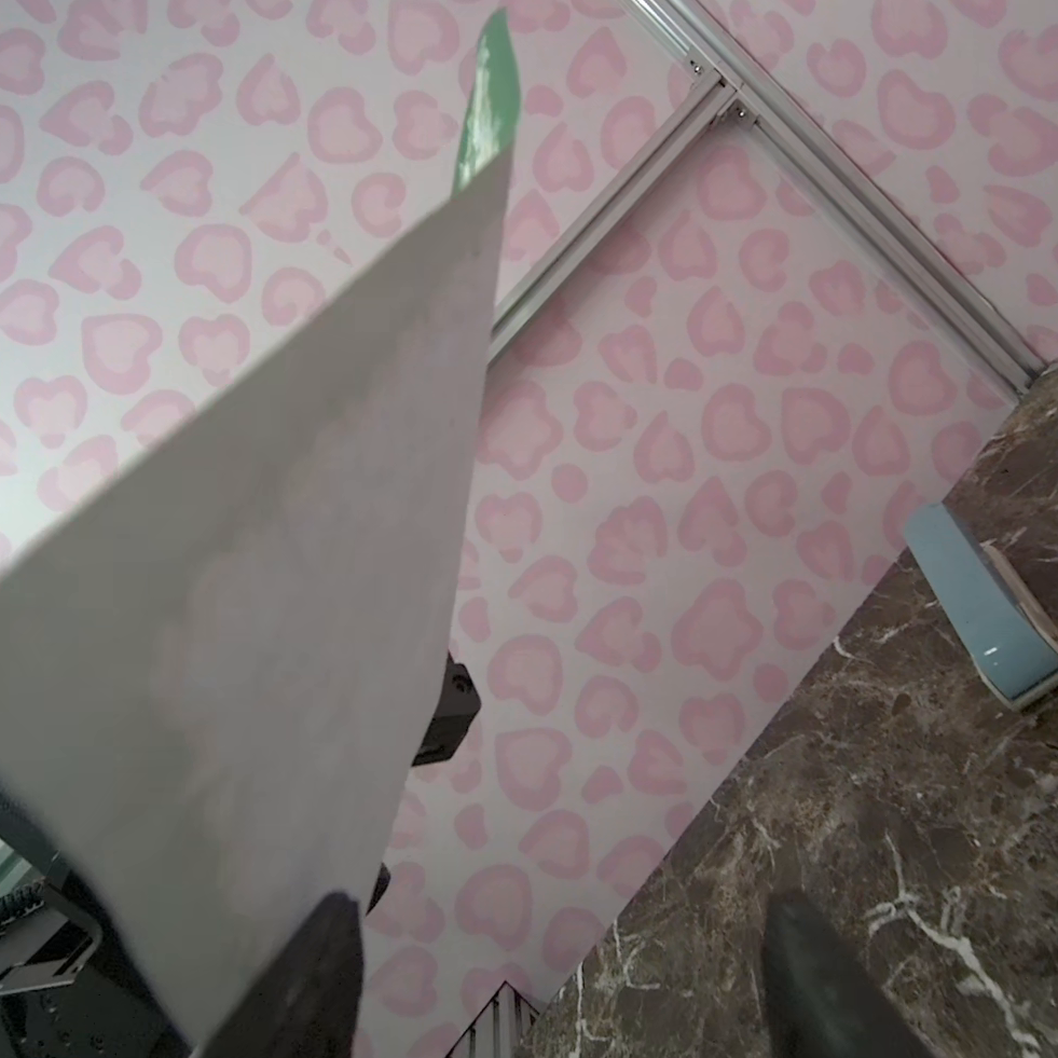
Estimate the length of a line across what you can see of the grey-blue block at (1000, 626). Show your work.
True size ≈ 13.9 cm
Edge pixels: (918, 510), (1048, 694)
Size in pixels = √((1048 - 918)² + (694 - 510)²) = 225 px
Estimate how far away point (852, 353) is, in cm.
72.4
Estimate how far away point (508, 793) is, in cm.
67.0
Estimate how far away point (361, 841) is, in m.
0.11
